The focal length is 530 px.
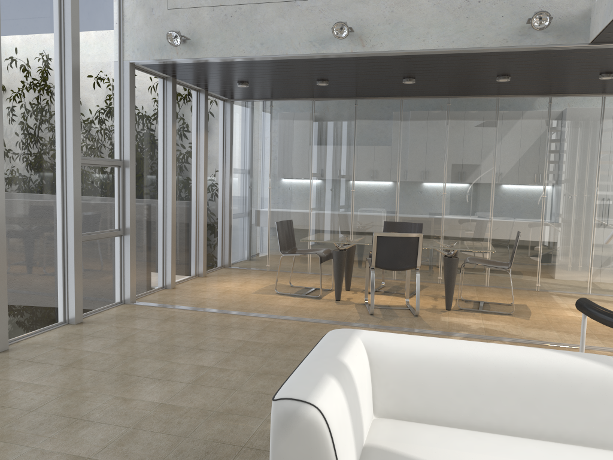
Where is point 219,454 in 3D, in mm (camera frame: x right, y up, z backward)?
(-457, -1183, -2802)

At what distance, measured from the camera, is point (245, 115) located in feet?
27.5

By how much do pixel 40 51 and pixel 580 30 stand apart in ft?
15.5

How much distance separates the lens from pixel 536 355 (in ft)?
7.73

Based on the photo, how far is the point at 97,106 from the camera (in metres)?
5.48

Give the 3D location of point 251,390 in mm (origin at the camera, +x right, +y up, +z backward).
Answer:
(-382, -1106, -3666)

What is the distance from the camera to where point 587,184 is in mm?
7188

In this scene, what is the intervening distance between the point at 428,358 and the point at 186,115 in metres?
5.77

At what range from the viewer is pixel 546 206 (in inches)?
288

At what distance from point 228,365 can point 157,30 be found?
3663mm

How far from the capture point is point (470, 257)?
6559mm

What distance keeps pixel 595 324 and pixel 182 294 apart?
15.6 feet

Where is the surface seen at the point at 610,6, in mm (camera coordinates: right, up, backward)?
(2282, 1672, -3980)

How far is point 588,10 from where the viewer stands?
458 cm

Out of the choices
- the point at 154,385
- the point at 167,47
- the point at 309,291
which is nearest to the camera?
the point at 154,385

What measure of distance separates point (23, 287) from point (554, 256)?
6.50 metres

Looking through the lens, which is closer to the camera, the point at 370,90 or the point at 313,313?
the point at 313,313

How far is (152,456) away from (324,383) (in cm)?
131

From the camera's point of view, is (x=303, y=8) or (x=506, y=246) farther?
(x=506, y=246)

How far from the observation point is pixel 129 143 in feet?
19.2

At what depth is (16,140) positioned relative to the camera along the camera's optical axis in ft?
14.7

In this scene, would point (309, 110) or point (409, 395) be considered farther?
point (309, 110)

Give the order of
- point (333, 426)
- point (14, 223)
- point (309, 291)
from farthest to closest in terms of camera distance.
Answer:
point (309, 291) > point (14, 223) > point (333, 426)
